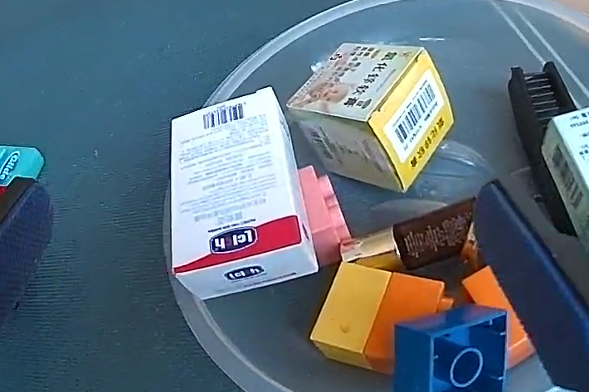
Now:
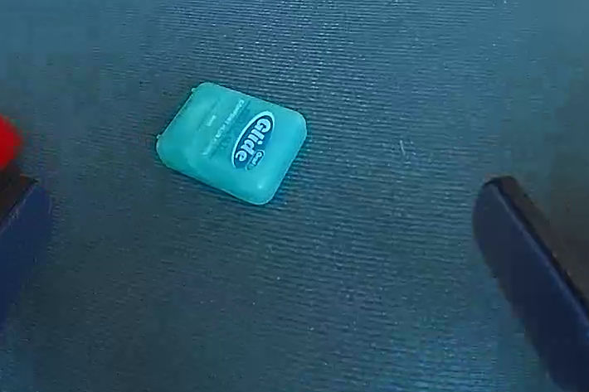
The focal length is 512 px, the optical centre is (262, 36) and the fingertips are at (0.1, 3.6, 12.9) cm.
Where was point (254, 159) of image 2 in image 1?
[8, 178]
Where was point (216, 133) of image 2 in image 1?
out of view
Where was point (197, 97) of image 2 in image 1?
out of view
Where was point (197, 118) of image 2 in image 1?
out of view
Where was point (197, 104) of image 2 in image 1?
out of view
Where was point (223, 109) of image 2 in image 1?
out of view
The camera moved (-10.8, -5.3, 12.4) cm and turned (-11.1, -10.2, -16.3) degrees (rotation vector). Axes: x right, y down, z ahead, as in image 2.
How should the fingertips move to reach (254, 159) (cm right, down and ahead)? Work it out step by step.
Same point in image 1: (8, 178)
Lens distortion: too large to triangulate
Depth by eye ~ 17.8 cm
Right of the camera = (x - centre x) * depth / focal length = (254 - 262) * 17.8 / 512 = -0.3 cm
Down from the camera = (y - centre y) * depth / focal length = (159 - 36) * 17.8 / 512 = 4.3 cm
Offset = (right, down, depth) - fingertips = (-0.3, 4.3, 17.8) - (0.1, 3.6, 12.9) = (-0.4, 0.7, 4.9) cm
Between the fingers? no
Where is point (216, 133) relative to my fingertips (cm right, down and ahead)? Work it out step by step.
Same point in image 1: out of view, so can't triangulate
Depth by eye ~ 18.8 cm
Right of the camera = (x - centre x) * depth / focal length = (216 - 262) * 18.8 / 512 = -1.7 cm
Down from the camera = (y - centre y) * depth / focal length = (133 - 36) * 18.8 / 512 = 3.6 cm
Offset = (right, down, depth) - fingertips = (-1.7, 3.6, 18.8) - (0.1, 3.6, 12.9) = (-1.8, 0.0, 5.9) cm
Between the fingers? no
